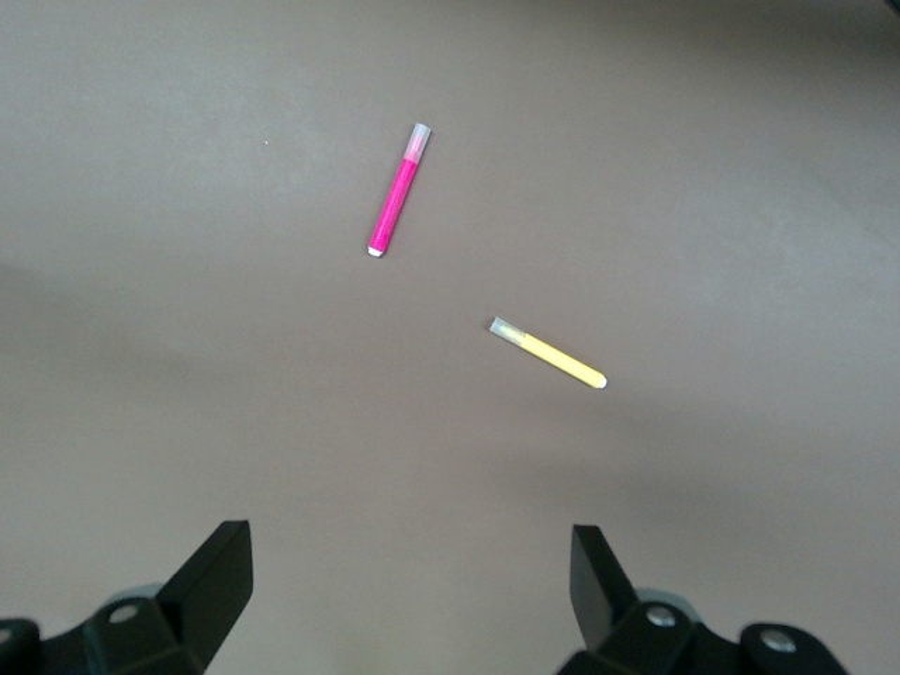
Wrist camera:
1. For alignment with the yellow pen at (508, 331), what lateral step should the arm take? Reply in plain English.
For the fingers to line up with the yellow pen at (508, 331), the hand should shift 7.1 centimeters to the right.
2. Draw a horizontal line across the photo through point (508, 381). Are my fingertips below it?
Yes.
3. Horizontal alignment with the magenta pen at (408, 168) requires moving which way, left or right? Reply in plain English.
To bring the tool in line with the magenta pen at (408, 168), nudge it left.
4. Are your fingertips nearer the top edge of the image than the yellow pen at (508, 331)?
No.
